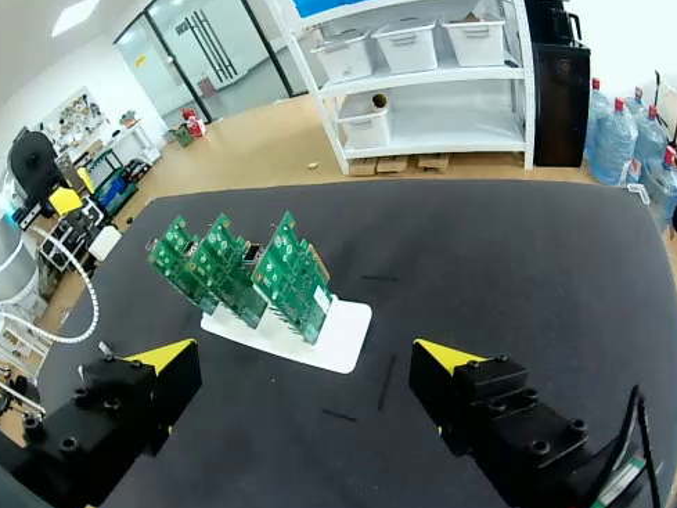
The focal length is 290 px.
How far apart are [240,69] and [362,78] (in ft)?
8.777

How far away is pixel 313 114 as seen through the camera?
104.00 inches

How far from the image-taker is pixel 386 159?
5.570 feet

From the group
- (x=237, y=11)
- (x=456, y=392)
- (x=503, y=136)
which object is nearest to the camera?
(x=456, y=392)

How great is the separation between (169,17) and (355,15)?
3.048 metres

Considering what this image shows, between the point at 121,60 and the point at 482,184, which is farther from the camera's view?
the point at 121,60

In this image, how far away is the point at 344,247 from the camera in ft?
1.264

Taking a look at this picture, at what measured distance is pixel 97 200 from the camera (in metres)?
2.610

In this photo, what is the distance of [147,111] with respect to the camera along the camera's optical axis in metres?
3.508

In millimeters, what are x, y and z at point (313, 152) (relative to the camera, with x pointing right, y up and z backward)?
(-182, 765, -2117)

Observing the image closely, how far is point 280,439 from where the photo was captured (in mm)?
243

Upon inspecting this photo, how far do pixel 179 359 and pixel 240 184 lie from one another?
90.10 inches

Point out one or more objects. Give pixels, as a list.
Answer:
- boards (244, 267)

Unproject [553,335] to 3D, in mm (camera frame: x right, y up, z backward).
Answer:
(211, -81, -221)

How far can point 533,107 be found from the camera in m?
1.061

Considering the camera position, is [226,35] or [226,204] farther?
[226,35]

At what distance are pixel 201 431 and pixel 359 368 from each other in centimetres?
19.9

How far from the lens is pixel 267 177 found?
2.089 meters
